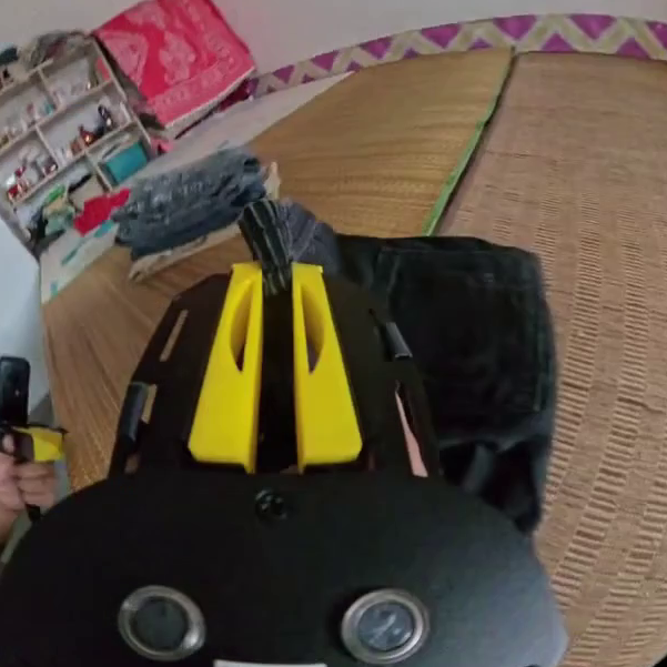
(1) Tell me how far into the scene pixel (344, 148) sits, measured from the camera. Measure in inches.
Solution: Estimated at 29.2 inches.
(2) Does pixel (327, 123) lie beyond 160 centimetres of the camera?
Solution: no
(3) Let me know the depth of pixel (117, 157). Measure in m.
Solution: Depth: 1.713 metres.
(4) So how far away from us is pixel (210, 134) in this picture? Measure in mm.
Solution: Looks like 1559 millimetres.
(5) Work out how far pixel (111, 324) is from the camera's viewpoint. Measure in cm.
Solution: I'd estimate 58.7 centimetres.
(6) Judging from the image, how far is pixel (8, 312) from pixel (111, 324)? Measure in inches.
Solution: Estimated: 53.4 inches.
